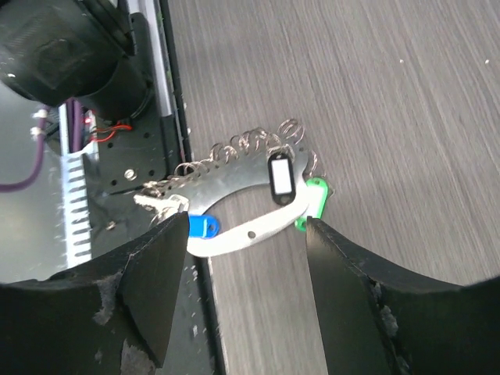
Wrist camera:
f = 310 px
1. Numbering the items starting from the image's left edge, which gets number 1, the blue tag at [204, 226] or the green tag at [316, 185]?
The blue tag.
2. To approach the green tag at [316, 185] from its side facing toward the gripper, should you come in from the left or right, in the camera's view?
Left.
